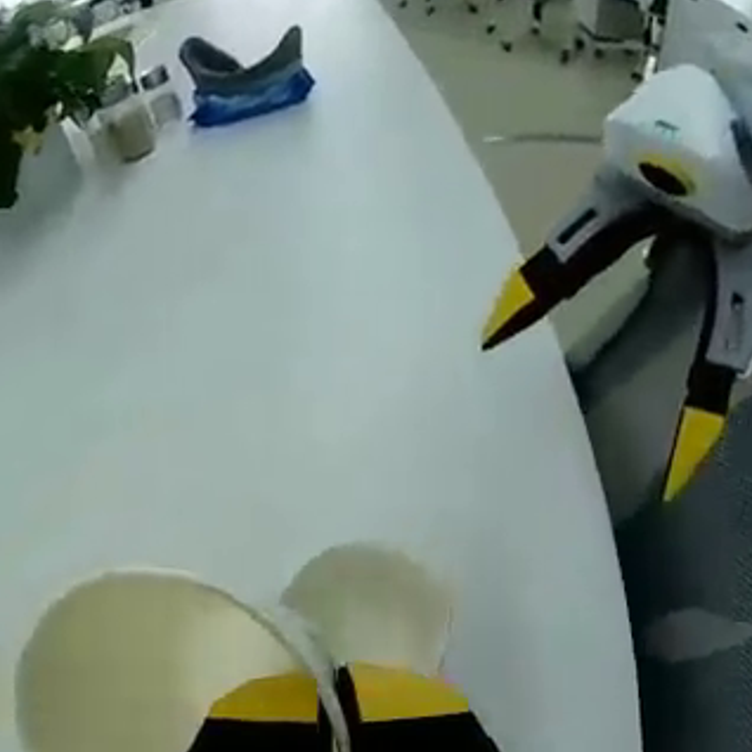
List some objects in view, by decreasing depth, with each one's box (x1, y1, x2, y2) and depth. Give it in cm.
1. blue tissue pack: [189, 66, 315, 128], 57.1 cm
2. glass jar: [140, 64, 184, 128], 57.0 cm
3. glass jar: [92, 80, 156, 163], 55.4 cm

